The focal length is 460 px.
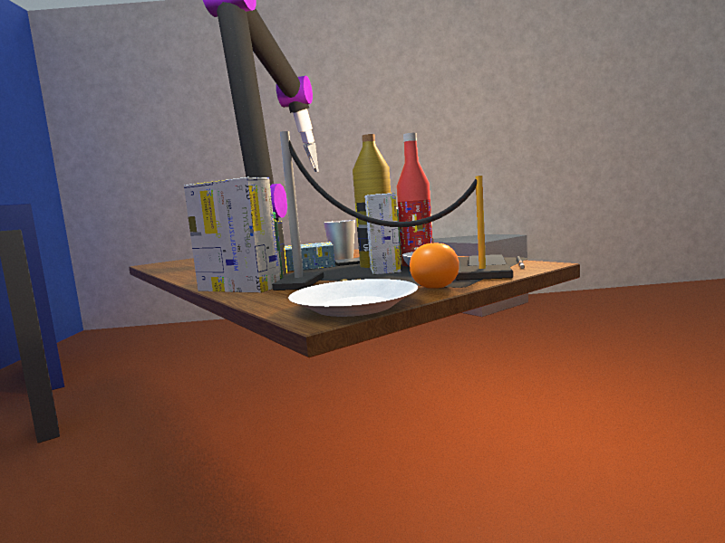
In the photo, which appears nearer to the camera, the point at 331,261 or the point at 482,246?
the point at 482,246

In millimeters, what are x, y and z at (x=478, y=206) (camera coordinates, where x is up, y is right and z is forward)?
(119, 214, 836)

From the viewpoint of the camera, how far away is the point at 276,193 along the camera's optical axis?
1332mm

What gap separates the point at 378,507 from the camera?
4.319 feet

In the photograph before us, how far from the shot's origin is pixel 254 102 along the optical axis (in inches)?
49.84

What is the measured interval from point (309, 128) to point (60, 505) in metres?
1.548

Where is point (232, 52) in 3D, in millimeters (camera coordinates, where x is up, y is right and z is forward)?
(587, -349, 1222)

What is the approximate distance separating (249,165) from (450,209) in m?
0.696

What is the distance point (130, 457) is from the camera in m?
1.702

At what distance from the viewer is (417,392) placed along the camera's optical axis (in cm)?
207.4

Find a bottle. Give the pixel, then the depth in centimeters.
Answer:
[413, 200], 102.5 centimeters

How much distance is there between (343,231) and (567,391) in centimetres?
133.0

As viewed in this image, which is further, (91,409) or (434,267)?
(91,409)

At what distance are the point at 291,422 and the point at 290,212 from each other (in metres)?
1.237

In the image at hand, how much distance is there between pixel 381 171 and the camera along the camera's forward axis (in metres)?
1.052

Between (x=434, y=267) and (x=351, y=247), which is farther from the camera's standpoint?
(x=351, y=247)

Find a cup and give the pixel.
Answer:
(341, 238)

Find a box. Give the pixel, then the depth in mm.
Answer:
[233, 234], 876 mm

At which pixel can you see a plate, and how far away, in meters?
(353, 296), 0.747 meters

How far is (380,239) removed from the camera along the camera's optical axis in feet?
3.174

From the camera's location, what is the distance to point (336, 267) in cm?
113.8
